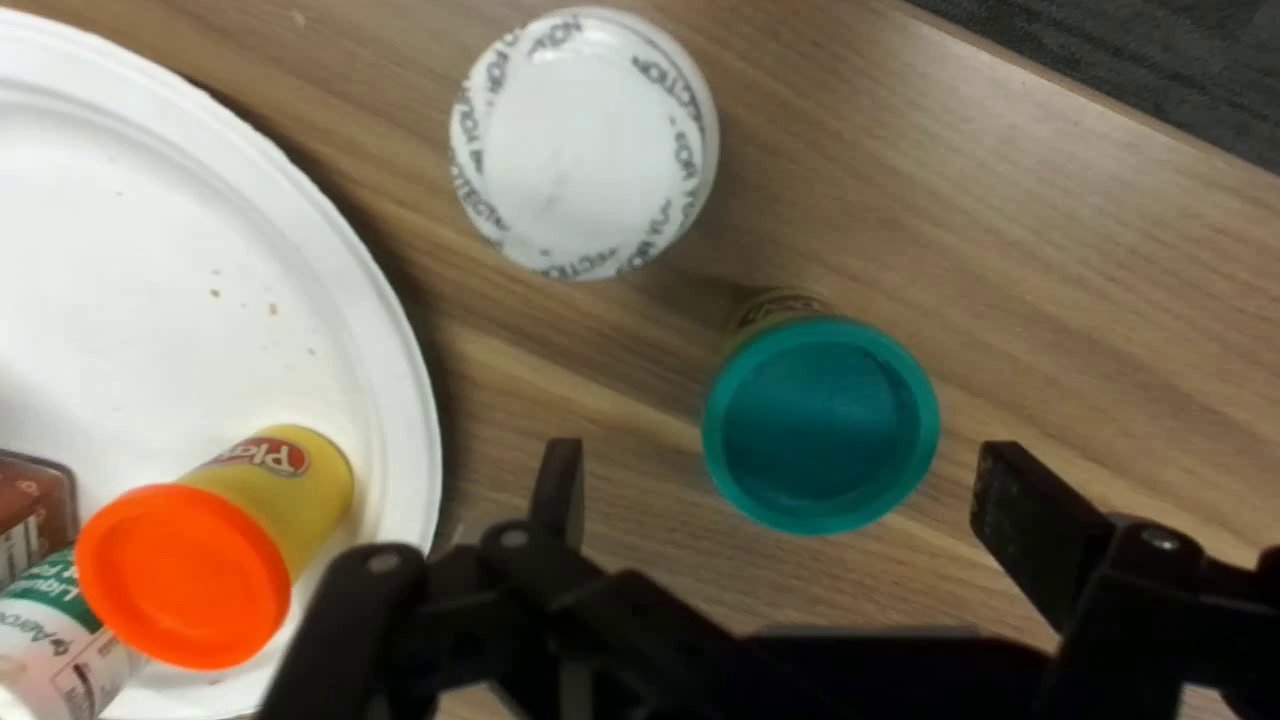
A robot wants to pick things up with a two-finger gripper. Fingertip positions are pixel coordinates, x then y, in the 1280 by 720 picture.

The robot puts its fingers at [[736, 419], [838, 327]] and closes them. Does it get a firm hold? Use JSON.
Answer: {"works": false, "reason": "too_narrow"}

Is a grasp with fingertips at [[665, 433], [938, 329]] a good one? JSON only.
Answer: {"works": true}

